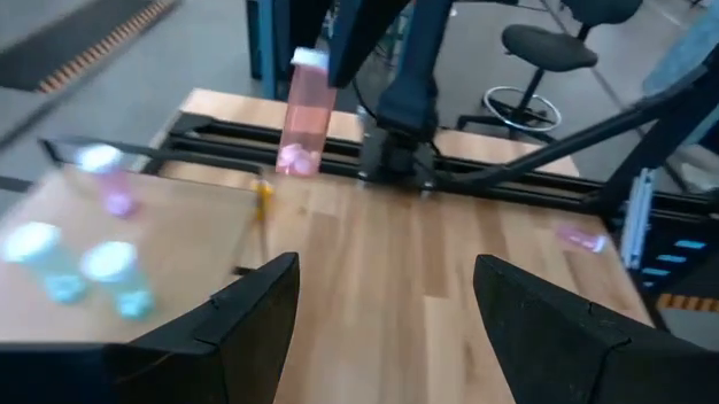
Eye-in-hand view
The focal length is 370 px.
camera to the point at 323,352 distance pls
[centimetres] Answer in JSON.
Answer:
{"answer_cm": 41.3}
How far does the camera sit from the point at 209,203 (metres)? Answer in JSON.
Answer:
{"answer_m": 0.349}
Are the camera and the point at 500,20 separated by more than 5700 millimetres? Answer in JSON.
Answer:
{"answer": false}
